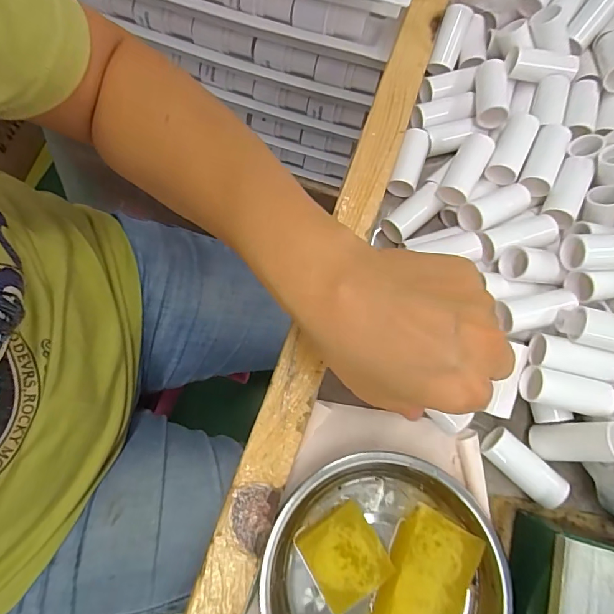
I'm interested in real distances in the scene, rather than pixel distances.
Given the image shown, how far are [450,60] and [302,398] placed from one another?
0.277 metres

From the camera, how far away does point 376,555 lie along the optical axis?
0.803 feet

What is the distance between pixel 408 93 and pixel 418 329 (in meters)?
0.202

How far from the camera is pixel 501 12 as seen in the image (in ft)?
1.074

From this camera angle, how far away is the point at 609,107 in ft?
1.008

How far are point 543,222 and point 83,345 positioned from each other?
1.075 ft

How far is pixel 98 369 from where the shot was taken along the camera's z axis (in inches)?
12.54

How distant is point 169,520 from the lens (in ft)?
1.136

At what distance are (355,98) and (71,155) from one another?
19.23 inches

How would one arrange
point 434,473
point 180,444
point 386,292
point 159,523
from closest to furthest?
point 386,292 < point 434,473 < point 159,523 < point 180,444

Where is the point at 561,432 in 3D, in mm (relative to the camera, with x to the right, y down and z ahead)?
(149, 73, 260)

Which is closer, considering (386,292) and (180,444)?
(386,292)

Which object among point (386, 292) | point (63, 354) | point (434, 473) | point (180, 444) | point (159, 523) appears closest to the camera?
point (386, 292)

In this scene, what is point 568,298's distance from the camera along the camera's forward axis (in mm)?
264

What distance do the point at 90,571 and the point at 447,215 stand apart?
0.372 meters

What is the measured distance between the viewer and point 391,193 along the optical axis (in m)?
0.309

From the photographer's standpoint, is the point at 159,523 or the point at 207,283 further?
the point at 207,283

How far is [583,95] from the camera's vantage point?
0.312m

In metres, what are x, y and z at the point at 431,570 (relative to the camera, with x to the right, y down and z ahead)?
(0.068, 0.143, 0.242)

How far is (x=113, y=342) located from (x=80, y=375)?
41 millimetres

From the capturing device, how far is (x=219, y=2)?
1.093 feet

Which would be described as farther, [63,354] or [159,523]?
[159,523]

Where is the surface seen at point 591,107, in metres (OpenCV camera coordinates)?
(0.206, -0.146, 0.313)
